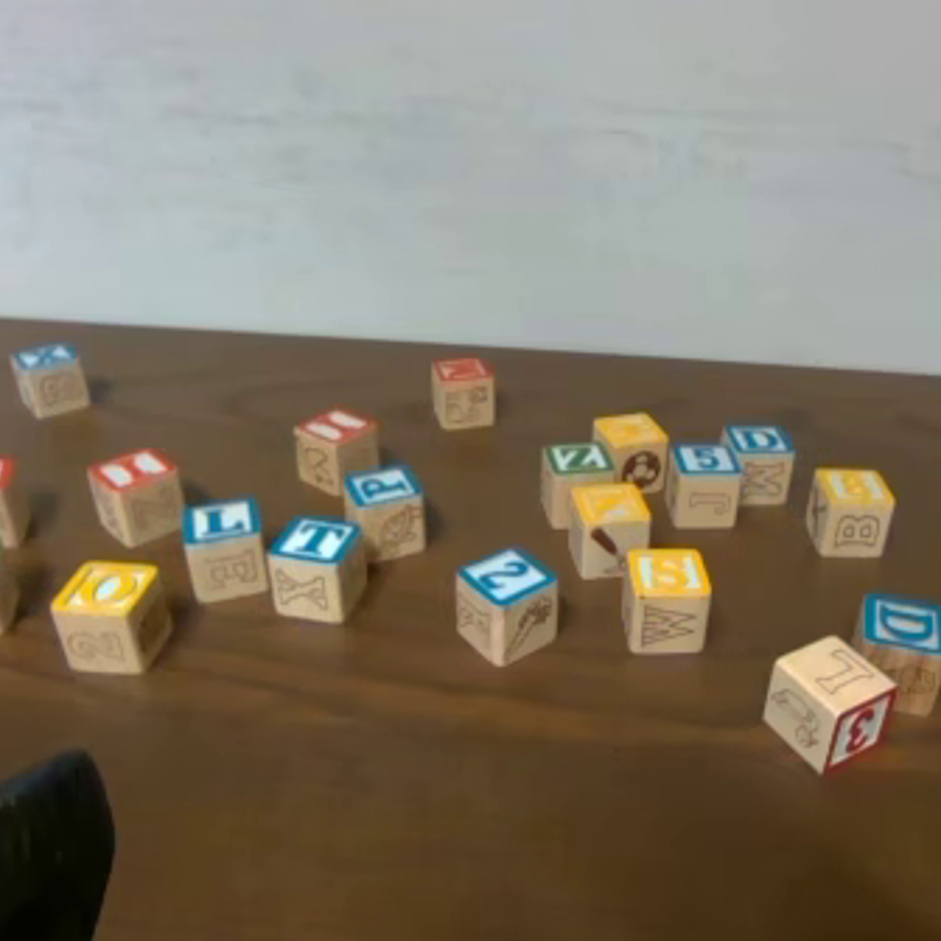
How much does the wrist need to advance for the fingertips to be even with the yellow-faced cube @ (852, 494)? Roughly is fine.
approximately 30 centimeters

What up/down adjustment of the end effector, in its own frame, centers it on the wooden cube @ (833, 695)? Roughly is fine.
11 centimeters down

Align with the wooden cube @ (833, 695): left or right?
right

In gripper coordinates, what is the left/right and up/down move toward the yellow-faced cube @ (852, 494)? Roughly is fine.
13 centimeters right, then 10 centimeters down

